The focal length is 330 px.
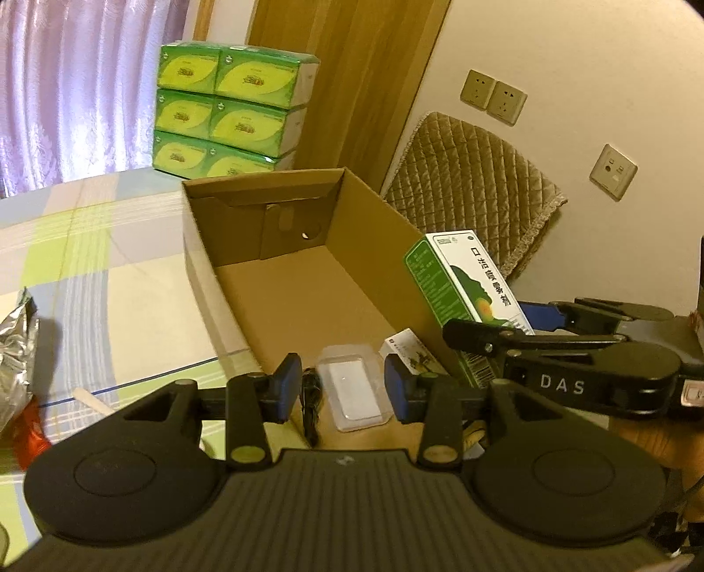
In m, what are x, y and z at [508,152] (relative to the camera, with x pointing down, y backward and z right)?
(-0.277, -0.604, 0.349)

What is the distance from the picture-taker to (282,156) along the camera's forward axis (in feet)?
1.62

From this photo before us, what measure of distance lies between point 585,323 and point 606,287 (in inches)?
20.89

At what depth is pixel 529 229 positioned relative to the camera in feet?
1.91

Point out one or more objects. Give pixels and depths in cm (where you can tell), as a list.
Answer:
- foil bag (17, 343)
- small white carton (406, 349)
- spoon handle (92, 401): 22.6 cm
- black cable (310, 409)
- clear plastic packet (356, 391)
- red packet (26, 435)

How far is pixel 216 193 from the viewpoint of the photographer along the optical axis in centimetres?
32.6

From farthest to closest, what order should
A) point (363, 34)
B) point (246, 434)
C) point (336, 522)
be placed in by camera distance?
1. point (363, 34)
2. point (246, 434)
3. point (336, 522)

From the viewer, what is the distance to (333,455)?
61mm

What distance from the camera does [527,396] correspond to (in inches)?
3.16

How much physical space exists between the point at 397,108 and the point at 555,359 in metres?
0.85

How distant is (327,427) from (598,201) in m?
0.65

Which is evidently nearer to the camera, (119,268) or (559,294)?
(119,268)

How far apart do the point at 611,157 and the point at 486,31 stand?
425 mm

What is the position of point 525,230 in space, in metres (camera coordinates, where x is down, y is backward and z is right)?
(-0.105, -0.592, 0.365)

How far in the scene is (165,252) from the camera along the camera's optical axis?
1.288 feet

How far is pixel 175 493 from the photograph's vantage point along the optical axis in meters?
0.04

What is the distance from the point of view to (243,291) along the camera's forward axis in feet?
1.26
